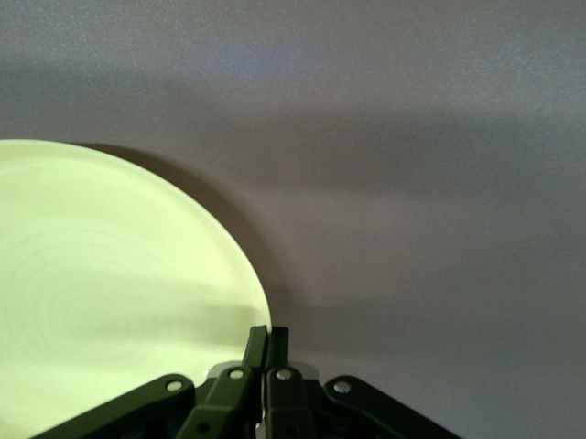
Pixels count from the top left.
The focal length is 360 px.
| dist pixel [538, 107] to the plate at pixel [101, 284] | 20.3 cm |
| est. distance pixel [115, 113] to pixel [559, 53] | 17.6 cm |
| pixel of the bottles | Can't see any bottles |
